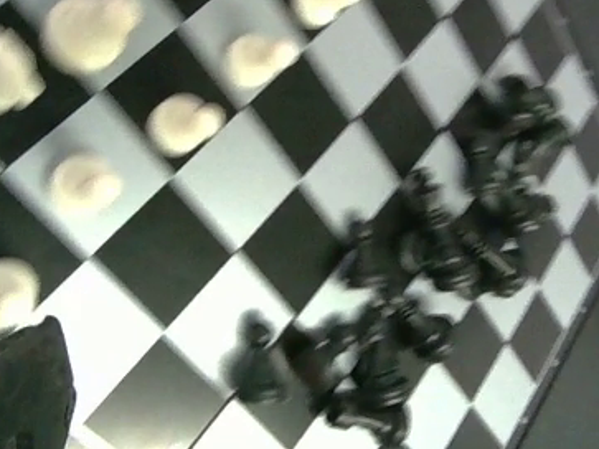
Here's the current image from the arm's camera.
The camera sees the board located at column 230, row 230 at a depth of 20 centimetres.
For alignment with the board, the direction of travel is left.
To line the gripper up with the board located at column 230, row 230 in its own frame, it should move 4 centimetres left and 4 centimetres down.
